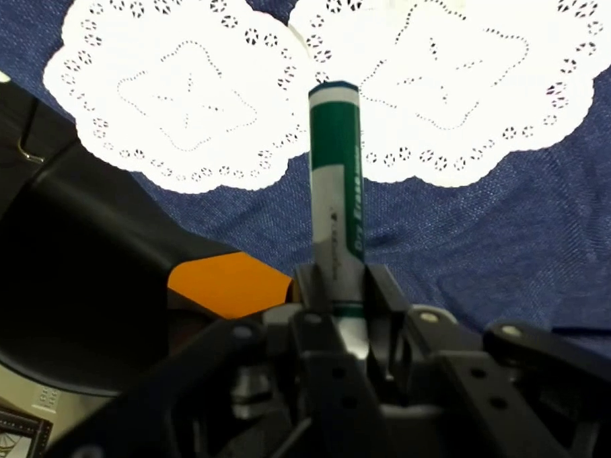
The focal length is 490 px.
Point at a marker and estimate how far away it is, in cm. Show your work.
Location: (334, 98)
Opposite edges: (312, 222), (362, 220)
Span in pixels = √((362 - 312)² + (222 - 220)²) = 50 px
True span ≈ 1.7 cm
Depth = focal length · true span / span in pixels = 490 · 1.7 / 50 = 16.7 cm
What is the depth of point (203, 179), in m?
0.529
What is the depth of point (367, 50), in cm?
38.5
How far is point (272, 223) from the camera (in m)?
0.583
